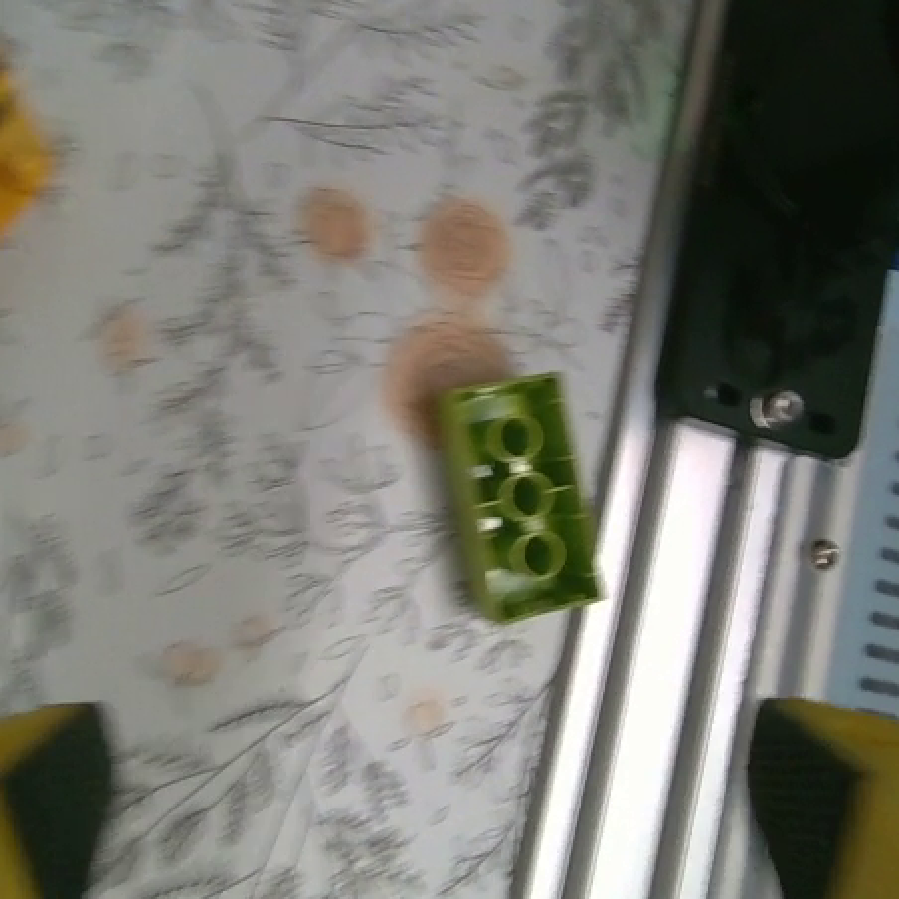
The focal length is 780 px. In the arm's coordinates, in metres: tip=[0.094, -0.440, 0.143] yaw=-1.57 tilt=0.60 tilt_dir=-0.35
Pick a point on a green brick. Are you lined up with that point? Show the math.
Green brick: at (522, 498)
Going straight down, the gripper lands at: (321, 626)
Error right in the picture: about 0.053 m
Error up in the picture: about 0.035 m
Picture right, in the arm's axes = (cos(yaw), sin(yaw)) = (cos(-1.57), sin(-1.57)) = (0.001, -1.000)
Picture up, in the arm's axes = (-sin(yaw), cos(yaw)) = (1.000, 0.001)
Move = error right * picture right + error up * picture up = 0.053 * (0.001, -1.000) + 0.035 * (1.000, 0.001) = (0.035, -0.053) m
New position = tip + move = (0.094, -0.440) + (0.035, -0.053) = (0.129, -0.493) m
Length of the move = sqrt(0.035^2 + (-0.053)^2) = 0.064 m
Lined up (within 0.02 m)? 0.064 >= 0.02, so no
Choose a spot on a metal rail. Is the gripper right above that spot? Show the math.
Metal rail: at (705, 633)
Going straight down, the gripper lands at: (321, 626)
Error right in the picture: about 0.120 m
Error up in the picture: about -0.007 m
Picture right, in the arm's axes = (cos(yaw), sin(yaw)) = (cos(-1.57), sin(-1.57)) = (0.001, -1.000)
Picture up, in the arm's axes = (-sin(yaw), cos(yaw)) = (1.000, 0.001)
Move = error right * picture right + error up * picture up = 0.120 * (0.001, -1.000) + (-0.007) * (1.000, 0.001) = (-0.007, -0.120) m
New position = tip + move = (0.094, -0.440) + (-0.007, -0.120) = (0.087, -0.560) m
Length of the move = sqrt((-0.007)^2 + (-0.120)^2) = 0.120 m
Lined up (within 0.02 m)? 0.120 >= 0.02, so no
